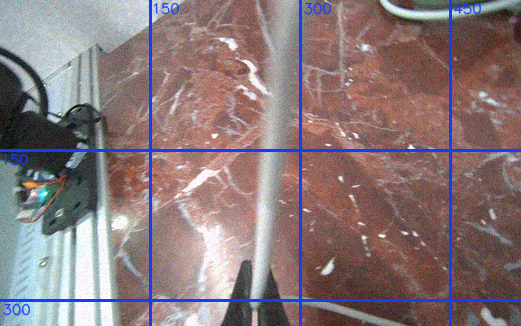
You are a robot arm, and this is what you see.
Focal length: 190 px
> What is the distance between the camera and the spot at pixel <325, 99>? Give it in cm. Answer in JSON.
{"estimate_cm": 20}
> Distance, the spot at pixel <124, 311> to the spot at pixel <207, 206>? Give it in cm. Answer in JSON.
{"estimate_cm": 11}
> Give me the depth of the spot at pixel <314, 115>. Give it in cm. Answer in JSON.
{"estimate_cm": 20}
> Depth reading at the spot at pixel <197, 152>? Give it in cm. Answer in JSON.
{"estimate_cm": 21}
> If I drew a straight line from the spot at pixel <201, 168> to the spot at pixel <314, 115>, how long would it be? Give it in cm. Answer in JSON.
{"estimate_cm": 13}
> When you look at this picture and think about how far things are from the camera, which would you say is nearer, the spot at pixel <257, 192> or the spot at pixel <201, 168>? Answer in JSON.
{"estimate": "spot at pixel <257, 192>"}
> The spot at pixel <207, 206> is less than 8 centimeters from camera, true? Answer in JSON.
{"estimate": false}
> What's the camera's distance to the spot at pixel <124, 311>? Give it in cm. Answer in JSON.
{"estimate_cm": 16}
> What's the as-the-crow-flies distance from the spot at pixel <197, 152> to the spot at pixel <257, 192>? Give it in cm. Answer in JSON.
{"estimate_cm": 9}
